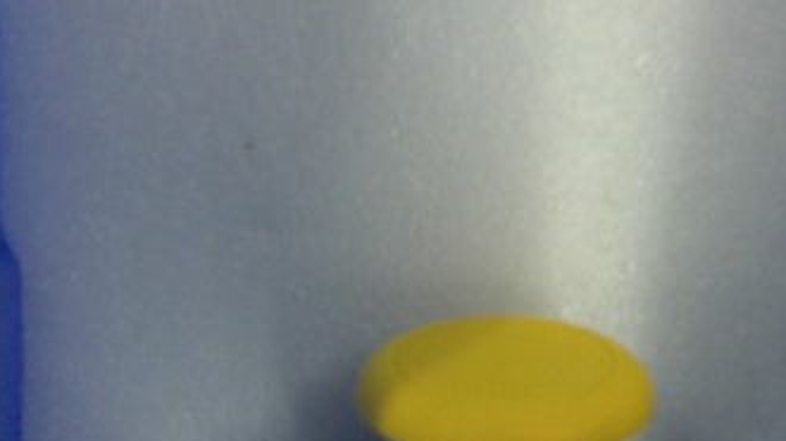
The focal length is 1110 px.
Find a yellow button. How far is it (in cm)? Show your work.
Pixel: (525, 399)
Edges: (360, 395), (651, 395)
Size in pixels = 651 − 360 = 291 px
True size ≈ 4.4 cm
Distance from the camera = focal length × true size / size in pixels = 1110 × 4.4 / 291 = 16.8 cm
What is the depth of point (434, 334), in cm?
17.4
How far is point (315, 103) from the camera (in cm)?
16.5
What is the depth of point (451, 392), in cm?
16.1
